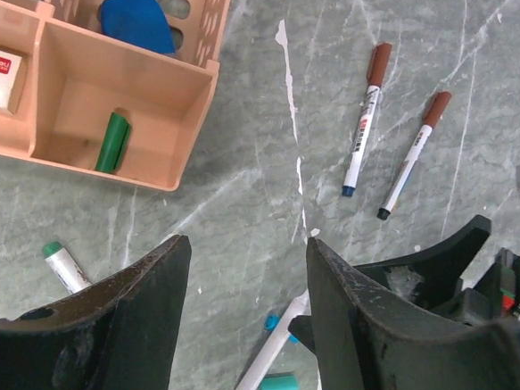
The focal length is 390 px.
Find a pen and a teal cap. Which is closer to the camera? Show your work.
Pen: at (382, 53), depth: about 33.9 cm
Teal cap: at (53, 246), depth: about 24.5 cm
Depths: 24.5 < 33.9
Answer: teal cap
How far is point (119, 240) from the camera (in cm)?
26.7
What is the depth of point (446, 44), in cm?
38.0
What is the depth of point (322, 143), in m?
0.327
